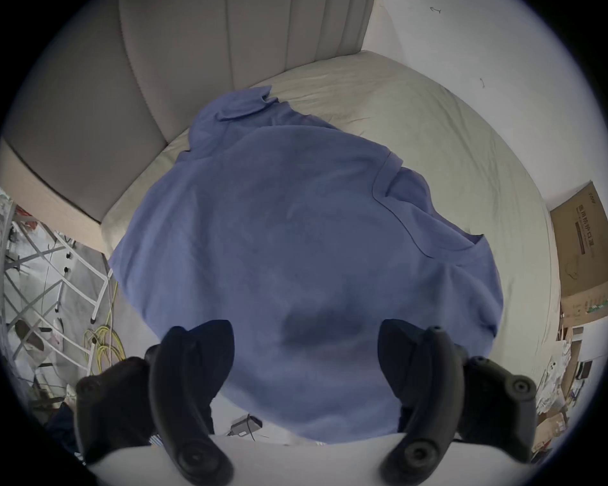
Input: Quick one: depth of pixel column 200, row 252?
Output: ~15.6 centimeters
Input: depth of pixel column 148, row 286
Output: ~14.7 centimeters
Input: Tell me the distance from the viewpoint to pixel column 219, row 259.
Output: ~15.3 centimeters
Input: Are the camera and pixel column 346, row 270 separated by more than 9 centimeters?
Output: yes
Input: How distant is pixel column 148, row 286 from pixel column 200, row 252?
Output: ~8.0 centimeters
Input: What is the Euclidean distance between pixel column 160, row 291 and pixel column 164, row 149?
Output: ~21.2 centimeters
